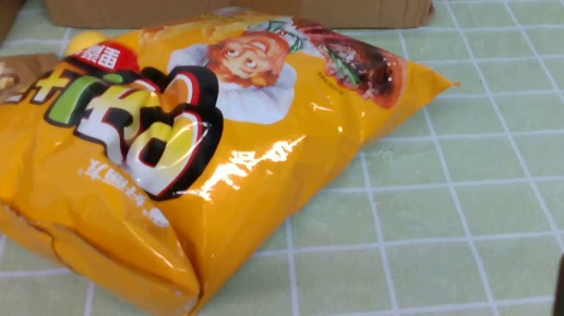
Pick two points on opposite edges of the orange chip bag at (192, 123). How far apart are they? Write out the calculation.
True size ≈ 18.4 cm
Endpoints: (45, 255), (307, 21)
Apparent size = √((307 - 45)² + (255 - 21)²) = 351 px
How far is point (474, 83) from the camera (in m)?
0.47
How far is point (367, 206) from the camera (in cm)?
37.4
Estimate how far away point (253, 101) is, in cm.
32.6
